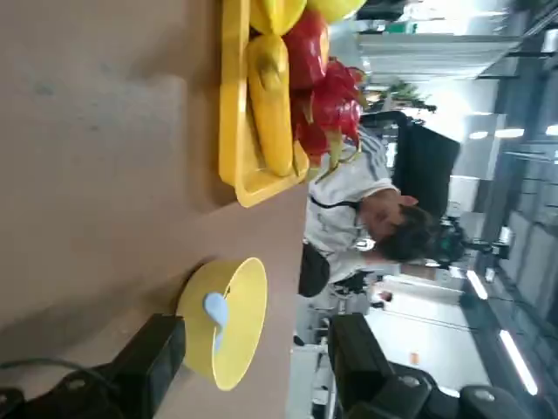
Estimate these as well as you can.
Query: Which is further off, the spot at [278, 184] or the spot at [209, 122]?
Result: I think the spot at [278, 184].
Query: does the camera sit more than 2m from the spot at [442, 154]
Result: No
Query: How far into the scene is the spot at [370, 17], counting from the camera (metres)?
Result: Roughly 4.83m from the viewpoint.
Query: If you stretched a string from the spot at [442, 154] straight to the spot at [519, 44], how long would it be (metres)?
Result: Around 5.75m.
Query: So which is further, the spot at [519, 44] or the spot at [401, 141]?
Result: The spot at [519, 44].
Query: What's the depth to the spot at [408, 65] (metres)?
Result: Around 5.70m.
